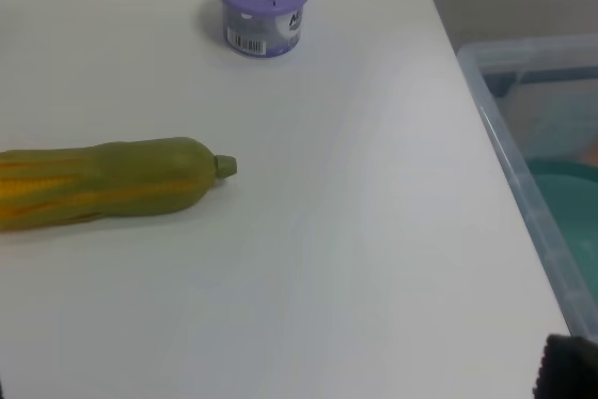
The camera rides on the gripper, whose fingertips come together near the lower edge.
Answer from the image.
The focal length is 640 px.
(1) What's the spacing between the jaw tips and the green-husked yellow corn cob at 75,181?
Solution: Approx. 32.2 cm
